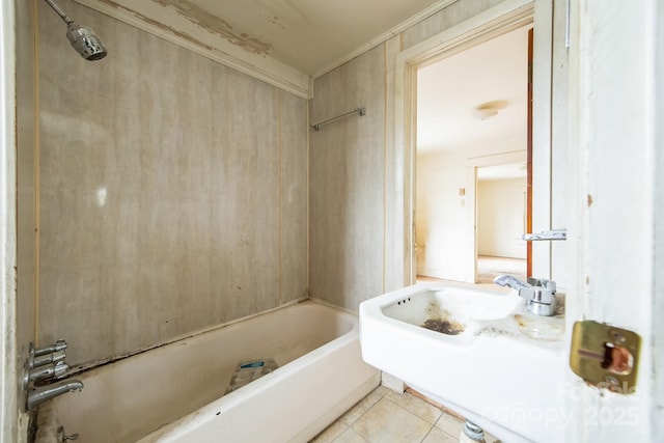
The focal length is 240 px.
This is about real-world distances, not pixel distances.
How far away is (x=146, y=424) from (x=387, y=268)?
1485mm

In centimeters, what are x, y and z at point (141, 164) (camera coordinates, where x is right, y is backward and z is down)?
(-102, -130, -30)

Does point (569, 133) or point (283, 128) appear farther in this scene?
point (283, 128)

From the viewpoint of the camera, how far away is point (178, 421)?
847mm

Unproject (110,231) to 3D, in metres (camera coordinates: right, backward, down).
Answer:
(-1.11, -1.21, 0.05)

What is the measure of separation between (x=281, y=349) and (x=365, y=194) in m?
1.27

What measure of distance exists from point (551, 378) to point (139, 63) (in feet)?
6.46

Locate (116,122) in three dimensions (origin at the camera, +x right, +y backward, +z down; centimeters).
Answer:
(-108, -122, -50)

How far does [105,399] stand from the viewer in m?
1.08

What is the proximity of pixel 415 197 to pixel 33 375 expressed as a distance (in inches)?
69.2

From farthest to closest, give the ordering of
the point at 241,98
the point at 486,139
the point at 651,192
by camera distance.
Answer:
the point at 486,139 > the point at 241,98 > the point at 651,192

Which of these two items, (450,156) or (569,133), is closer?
(569,133)

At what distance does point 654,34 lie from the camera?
221mm

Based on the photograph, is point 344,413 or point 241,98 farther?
point 241,98

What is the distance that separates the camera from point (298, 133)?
6.68 feet

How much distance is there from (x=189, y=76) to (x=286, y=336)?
6.06 ft

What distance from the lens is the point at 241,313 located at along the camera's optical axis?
1.70 metres

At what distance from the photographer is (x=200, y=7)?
136 centimetres

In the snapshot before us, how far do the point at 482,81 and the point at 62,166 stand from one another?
2.93 meters

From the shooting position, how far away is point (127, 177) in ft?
4.12

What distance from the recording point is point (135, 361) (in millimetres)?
1191

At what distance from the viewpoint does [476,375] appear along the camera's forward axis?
479 millimetres

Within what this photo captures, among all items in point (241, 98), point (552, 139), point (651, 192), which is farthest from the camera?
point (241, 98)
